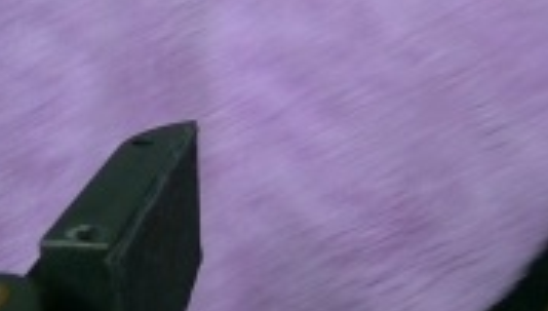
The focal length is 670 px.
(1) what is distance between the spot at pixel (x=312, y=152) and the spot at pixel (x=250, y=260)
Answer in cm. Answer in JSON.
Solution: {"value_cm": 3}
(2) Okay, the spot at pixel (x=250, y=260) versus the spot at pixel (x=327, y=4): which one's closer to the camera? Answer in JSON.
Solution: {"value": "spot at pixel (x=250, y=260)"}
(3) Where along the depth axis is the spot at pixel (x=32, y=32), counting from the camera, in cm? Answer in JSON.
Solution: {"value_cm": 21}
(4) Distance, the spot at pixel (x=515, y=35) to the spot at pixel (x=327, y=4), in cm? Answer in JSON.
Solution: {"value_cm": 6}
(5) I need to know which of the spot at pixel (x=312, y=152) and the spot at pixel (x=69, y=63) is farther from the camera. Answer in JSON.
Solution: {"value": "spot at pixel (x=69, y=63)"}
(6) Need depth of the spot at pixel (x=217, y=112) from the camera. Answer in cm. Answer in JSON.
Solution: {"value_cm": 18}
(7) does the spot at pixel (x=515, y=35) exceed 34 centimeters in distance from the camera
Answer in JSON.
Solution: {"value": false}
